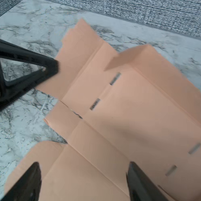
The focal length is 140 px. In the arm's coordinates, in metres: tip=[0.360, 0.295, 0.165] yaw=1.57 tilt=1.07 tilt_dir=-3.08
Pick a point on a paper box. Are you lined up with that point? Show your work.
Paper box: at (138, 113)
Spot straight below the gripper: (93, 181)
Error right in the image ≈ 0.069 m
Error up in the image ≈ 0.071 m
Image right, in the arm's axes = (cos(yaw), sin(yaw)) = (cos(1.57), sin(1.57)) = (0.001, 1.000)
Image up, in the arm's axes = (-sin(yaw), cos(yaw)) = (-1.000, 0.001)
Move = error right · image right + error up · image up = 0.069 · (0.001, 1.000) + 0.071 · (-1.000, 0.001) = (-0.071, 0.069) m
New position = tip + move = (0.360, 0.295) + (-0.071, 0.069) = (0.289, 0.364) m
Length of the move = √((-0.071)² + 0.069²) = 0.099 m
Lined up (within 0.02 m)? 0.099 ≥ 0.02, so no
